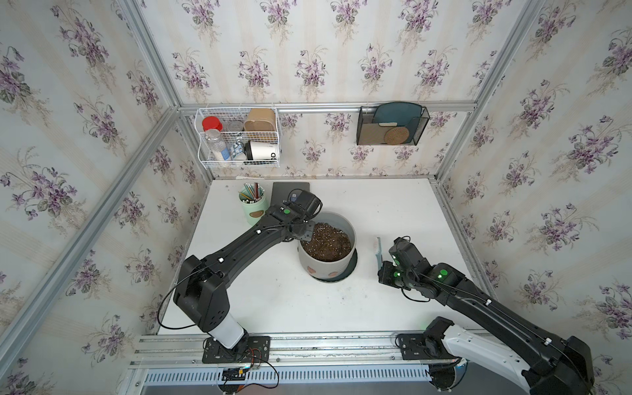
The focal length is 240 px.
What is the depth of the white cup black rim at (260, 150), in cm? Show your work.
True size ≈ 12.5 cm
Opposite edges: (244, 150), (277, 150)
Apparent size = 277 - 244 = 33 px
Depth = focal length · true size / apparent size = 240 · 12.5 / 33 = 90.9 cm
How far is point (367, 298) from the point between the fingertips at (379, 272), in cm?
12.1
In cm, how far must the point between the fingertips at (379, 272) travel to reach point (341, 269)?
12.7
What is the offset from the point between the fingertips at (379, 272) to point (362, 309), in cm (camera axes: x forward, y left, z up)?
3.5, 4.8, -13.9
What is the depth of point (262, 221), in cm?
55.6
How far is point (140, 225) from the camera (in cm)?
78.8
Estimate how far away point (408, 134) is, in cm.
98.4
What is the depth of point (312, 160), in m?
1.201
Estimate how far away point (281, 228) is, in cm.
55.0
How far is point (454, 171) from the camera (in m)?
1.165
